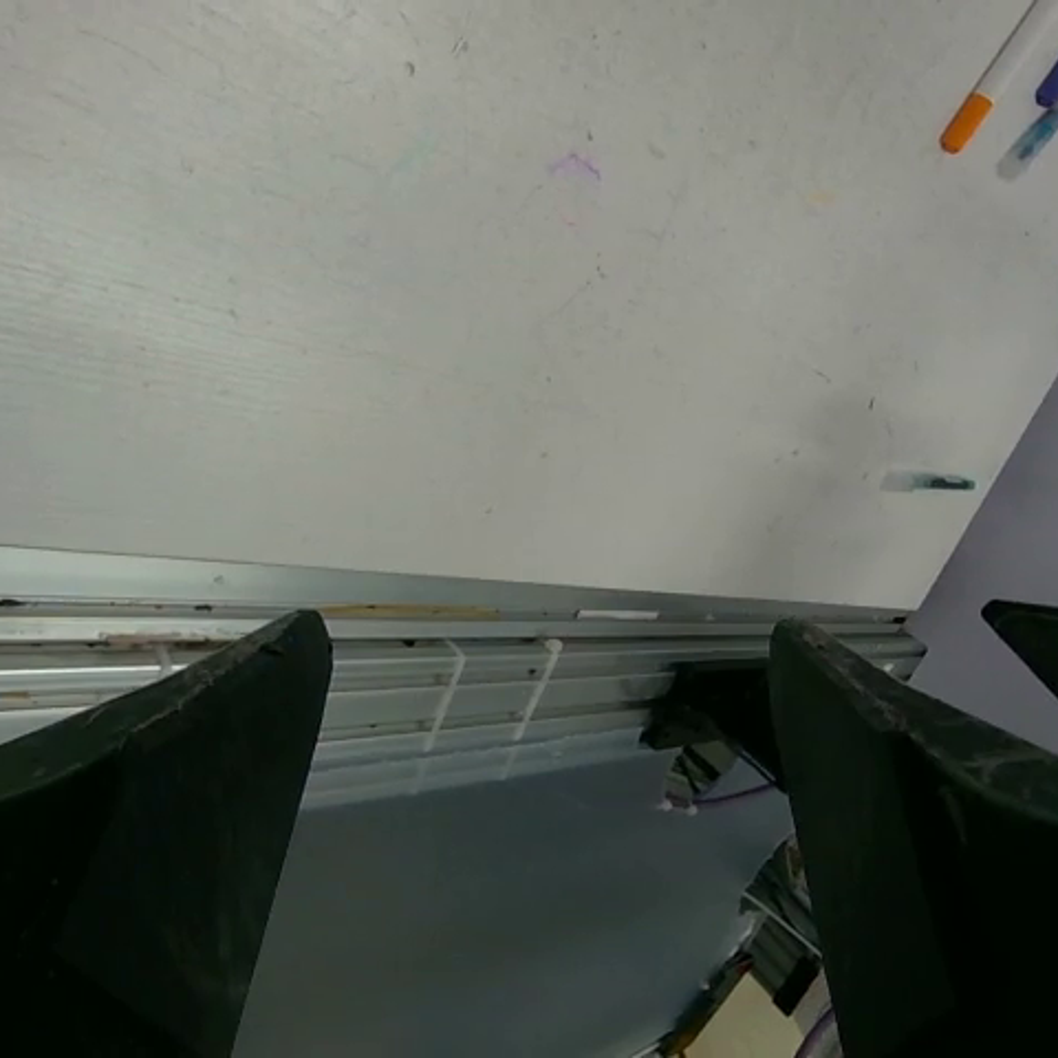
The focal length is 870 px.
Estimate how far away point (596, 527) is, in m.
0.461
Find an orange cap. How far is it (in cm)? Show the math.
Location: (977, 109)
Edge pixels: (947, 151), (983, 96)
Size in the image = sqrt((983 - 947)^2 + (151 - 96)^2) = 66 px
Physical size: about 3.4 cm
Distance from the camera = focal length * physical size / size in the image = 870 * 3.4 / 66 = 44.8 cm
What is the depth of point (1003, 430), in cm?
73.2
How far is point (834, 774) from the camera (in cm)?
10.9
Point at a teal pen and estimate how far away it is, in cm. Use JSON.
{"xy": [1056, 120], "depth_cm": 52.9}
